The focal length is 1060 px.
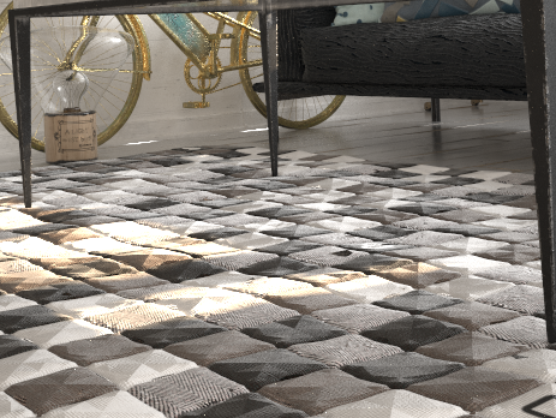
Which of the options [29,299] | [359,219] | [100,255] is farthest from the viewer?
[359,219]

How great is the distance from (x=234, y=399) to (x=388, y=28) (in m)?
2.34

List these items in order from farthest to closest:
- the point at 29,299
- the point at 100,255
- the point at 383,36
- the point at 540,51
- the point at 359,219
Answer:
the point at 383,36, the point at 359,219, the point at 100,255, the point at 29,299, the point at 540,51

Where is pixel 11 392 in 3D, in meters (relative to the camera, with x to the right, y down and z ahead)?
(-0.28, 0.19, 1.16)

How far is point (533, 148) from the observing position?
48.4 inches

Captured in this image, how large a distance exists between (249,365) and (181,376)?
8cm

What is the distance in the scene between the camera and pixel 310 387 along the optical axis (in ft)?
3.71

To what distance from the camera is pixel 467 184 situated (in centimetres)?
250

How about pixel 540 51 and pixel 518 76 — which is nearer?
pixel 540 51

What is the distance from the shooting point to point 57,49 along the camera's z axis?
3.12 metres

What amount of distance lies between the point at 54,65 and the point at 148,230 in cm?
124

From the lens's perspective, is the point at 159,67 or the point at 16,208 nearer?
the point at 16,208

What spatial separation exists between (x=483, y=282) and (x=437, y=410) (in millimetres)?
535

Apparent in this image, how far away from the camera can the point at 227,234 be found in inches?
78.5

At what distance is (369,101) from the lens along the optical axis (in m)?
4.69

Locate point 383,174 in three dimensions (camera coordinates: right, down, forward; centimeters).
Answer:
(27, -9, 270)

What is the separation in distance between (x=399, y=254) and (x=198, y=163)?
56.0 inches

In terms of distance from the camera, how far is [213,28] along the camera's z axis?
4151mm

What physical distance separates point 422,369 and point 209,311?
1.19 feet

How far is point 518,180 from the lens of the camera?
251cm

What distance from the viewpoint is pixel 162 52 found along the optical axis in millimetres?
4022

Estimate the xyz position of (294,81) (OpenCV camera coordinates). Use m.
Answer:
(0.06, -0.44, 3.62)

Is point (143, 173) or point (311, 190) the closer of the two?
point (311, 190)
